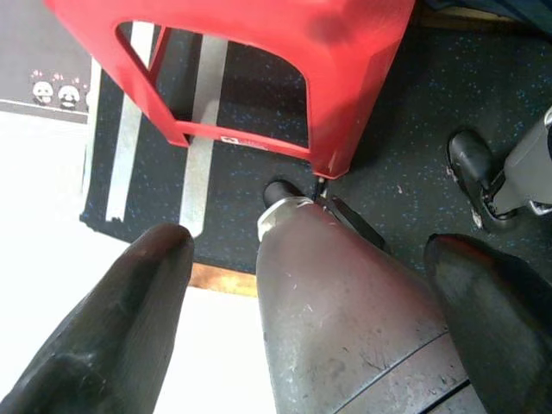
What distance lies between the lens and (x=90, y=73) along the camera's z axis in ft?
2.329

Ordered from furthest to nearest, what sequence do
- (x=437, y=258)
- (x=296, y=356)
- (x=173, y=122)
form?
(x=173, y=122) → (x=296, y=356) → (x=437, y=258)

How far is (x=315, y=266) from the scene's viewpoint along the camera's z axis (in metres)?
0.147

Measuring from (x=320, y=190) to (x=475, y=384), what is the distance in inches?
21.44

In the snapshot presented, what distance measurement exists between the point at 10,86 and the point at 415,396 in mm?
925

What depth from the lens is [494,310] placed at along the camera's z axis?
0.228ft

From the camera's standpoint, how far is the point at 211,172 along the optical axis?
62.4cm

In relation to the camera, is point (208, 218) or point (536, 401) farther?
point (208, 218)

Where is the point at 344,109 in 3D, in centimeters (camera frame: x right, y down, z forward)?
(6.1, -9.0, 30.4)

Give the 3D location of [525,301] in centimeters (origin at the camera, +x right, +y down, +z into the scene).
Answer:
(4.7, 1.7, 6.4)

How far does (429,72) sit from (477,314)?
1.989ft

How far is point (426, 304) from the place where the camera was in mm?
105

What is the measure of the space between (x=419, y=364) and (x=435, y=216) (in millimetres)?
581

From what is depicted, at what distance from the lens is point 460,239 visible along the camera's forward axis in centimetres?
9.0

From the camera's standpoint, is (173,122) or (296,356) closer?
(296,356)

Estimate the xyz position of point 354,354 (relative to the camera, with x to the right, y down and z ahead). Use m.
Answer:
(0.023, 0.042, 0.100)

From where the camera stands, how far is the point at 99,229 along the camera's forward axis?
66.2cm

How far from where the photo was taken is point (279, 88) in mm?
599

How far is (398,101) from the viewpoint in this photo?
23.15 inches

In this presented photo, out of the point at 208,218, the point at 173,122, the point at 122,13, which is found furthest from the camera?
the point at 208,218

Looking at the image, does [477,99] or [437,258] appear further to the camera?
[477,99]

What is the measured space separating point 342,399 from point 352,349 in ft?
0.047

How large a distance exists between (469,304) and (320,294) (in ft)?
0.196
